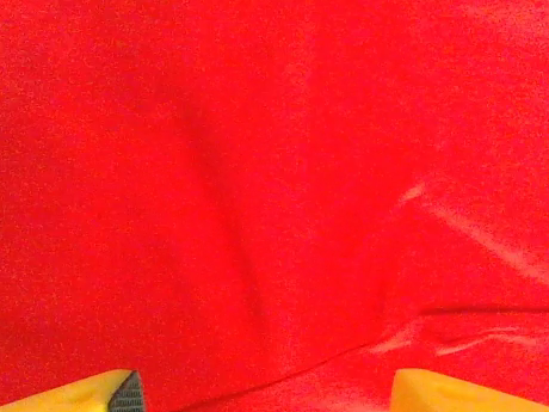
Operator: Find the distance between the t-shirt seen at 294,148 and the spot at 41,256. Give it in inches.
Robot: 3.8 inches
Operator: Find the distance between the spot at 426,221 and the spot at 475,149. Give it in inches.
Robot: 1.7 inches
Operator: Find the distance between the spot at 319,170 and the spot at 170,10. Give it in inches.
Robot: 3.1 inches
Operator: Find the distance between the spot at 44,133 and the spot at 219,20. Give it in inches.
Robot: 2.9 inches
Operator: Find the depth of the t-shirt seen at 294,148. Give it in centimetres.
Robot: 18.2 centimetres
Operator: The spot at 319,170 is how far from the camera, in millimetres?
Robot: 186 millimetres
